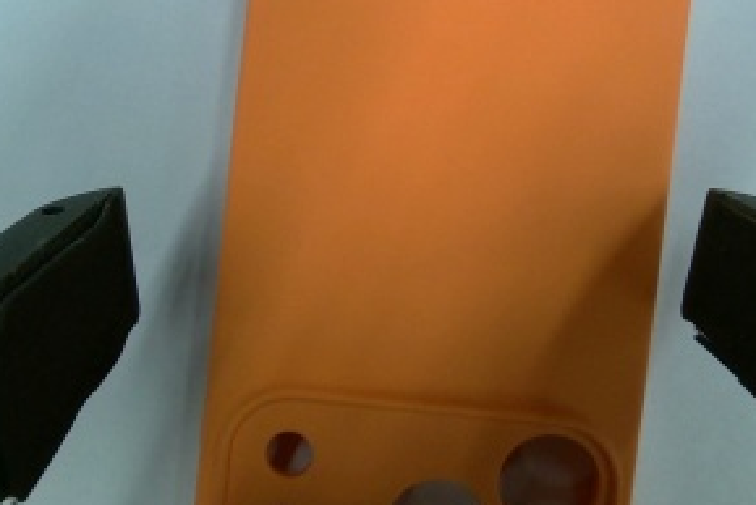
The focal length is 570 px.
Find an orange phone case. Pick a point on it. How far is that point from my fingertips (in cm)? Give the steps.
Where the fingertips would meet: pixel (424, 219), depth ≈ 11.2 cm
Orange phone case: pixel (461, 77), depth ≈ 9.6 cm
Ahead = object depth − fingertip depth = 9.6 − 11.2 = -1.6 cm
Right of the fingertips ≈ 0.5 cm
Down from the fingertips ≈ -2.4 cm
Distance = √(ahead² + right² + down²) = √((-1.6)² + 0.5² + (-2.4)²) = 2.9 cm
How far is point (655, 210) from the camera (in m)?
0.087
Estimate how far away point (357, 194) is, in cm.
9.7
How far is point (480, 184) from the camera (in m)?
0.097
